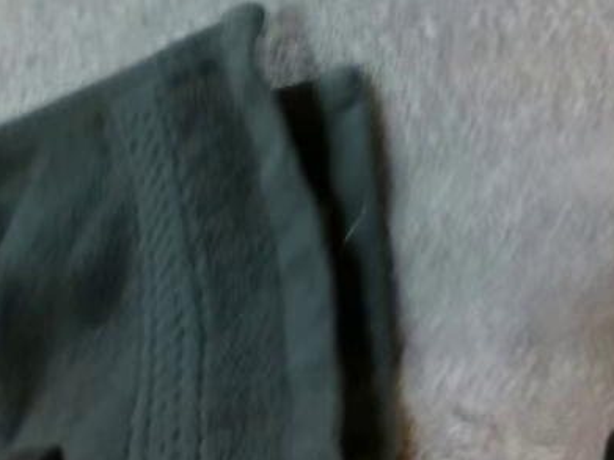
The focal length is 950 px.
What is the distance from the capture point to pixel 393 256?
0.838 feet

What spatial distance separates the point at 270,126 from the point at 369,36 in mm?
38

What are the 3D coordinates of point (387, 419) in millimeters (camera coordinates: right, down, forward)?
(21, 49, 250)

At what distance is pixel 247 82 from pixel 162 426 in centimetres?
10.5

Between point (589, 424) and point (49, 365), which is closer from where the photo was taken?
point (589, 424)

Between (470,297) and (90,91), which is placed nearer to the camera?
(470,297)

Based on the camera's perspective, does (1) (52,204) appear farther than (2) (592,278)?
Yes

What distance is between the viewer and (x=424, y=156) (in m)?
0.253

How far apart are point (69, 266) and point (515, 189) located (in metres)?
0.151

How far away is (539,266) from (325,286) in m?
0.058

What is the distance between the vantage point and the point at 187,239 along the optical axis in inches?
11.31

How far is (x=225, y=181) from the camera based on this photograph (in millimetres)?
282

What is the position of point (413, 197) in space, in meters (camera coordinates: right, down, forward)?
(0.028, -0.009, 0.254)

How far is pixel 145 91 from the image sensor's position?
0.992ft

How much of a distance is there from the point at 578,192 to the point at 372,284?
5.8cm

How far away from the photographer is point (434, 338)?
248 mm

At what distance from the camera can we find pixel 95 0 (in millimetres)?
323

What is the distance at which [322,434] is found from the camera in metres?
0.254

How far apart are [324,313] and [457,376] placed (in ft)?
0.129

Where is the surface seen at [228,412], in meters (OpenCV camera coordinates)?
(-0.022, 0.052, 0.272)

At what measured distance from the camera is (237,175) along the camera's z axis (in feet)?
0.918
